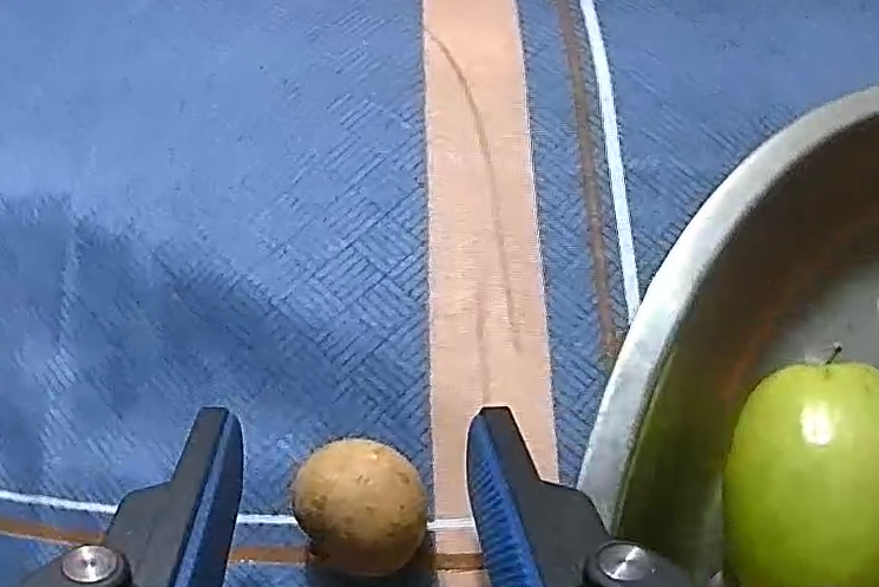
Question: Between the claim that the green apple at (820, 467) is further left than the small round brown fruit at (361, 504) and the claim that the small round brown fruit at (361, 504) is further left than the green apple, which is mistaken, the second claim or the first claim?
Answer: the first claim

Question: If the green apple were shoved sideways into the small round brown fruit at (361, 504), which side of the green apple would take the hit, right or left, as the camera sees it?
Answer: left

